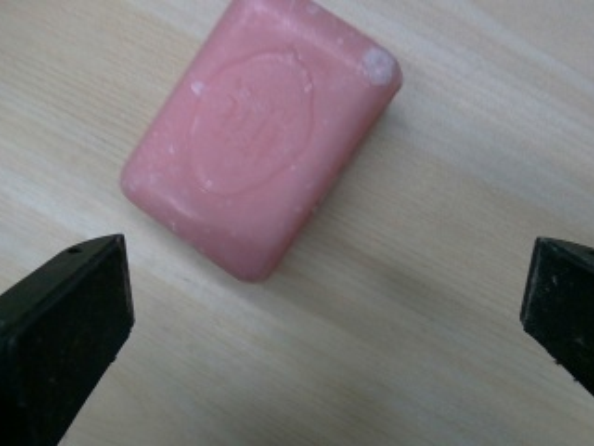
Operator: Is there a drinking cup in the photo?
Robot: No, there is no drinking cup in the photo.
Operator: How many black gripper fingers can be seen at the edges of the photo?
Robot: Two black gripper fingers can be seen.
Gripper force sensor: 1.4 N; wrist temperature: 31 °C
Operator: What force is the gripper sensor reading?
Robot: 1.4 N
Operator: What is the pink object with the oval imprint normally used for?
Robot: It is soap, normally used for washing hands or the body.
Operator: Find the distance between the bar at (262, 140) and the camera. (Unit: centimetres) No need to be exact. Digits only.
Robot: 11
